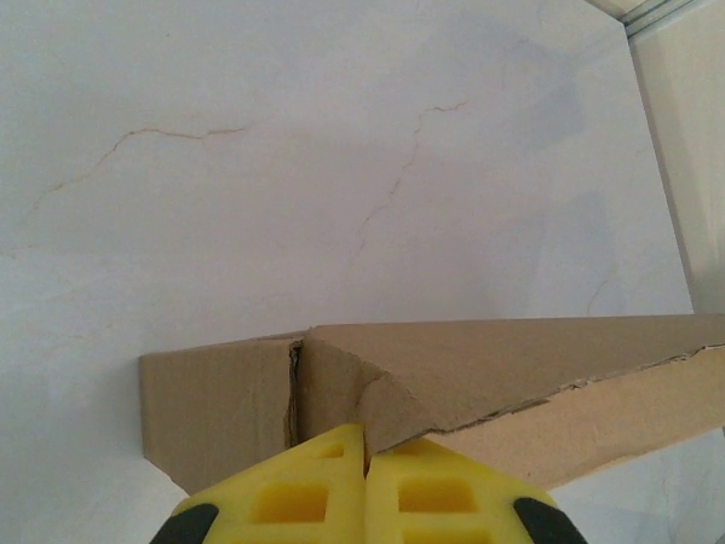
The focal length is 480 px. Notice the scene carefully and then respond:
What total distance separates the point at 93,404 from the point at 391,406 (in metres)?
0.190

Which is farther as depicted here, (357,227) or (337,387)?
(357,227)

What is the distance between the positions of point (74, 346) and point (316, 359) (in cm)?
16.7

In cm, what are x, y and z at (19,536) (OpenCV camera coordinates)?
(-14.2, 11.0, 19.4)

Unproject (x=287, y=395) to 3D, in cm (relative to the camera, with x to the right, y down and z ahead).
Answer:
(-1.8, 3.0, 11.3)

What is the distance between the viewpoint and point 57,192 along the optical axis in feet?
0.750

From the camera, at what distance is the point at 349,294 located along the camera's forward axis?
0.318 meters

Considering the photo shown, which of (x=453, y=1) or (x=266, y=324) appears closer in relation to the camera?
(x=266, y=324)

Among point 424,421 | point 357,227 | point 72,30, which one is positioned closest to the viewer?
point 424,421

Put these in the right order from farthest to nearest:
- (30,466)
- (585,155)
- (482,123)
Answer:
(585,155) > (482,123) > (30,466)

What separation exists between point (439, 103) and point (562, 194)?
0.182m

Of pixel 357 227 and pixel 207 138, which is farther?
pixel 357 227

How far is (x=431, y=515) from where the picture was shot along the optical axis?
6.0 centimetres

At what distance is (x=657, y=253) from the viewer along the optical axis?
24.38 inches

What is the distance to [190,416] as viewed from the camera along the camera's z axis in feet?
0.561

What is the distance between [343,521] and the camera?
5.9 cm

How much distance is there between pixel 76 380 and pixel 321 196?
0.179m

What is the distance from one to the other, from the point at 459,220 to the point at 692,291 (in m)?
0.523

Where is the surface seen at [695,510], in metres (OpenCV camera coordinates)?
(0.379, 0.272, 0.539)

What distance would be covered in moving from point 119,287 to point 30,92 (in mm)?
105

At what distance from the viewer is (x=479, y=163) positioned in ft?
1.419

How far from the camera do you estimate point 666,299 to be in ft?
1.989

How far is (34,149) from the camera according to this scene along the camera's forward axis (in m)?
0.226
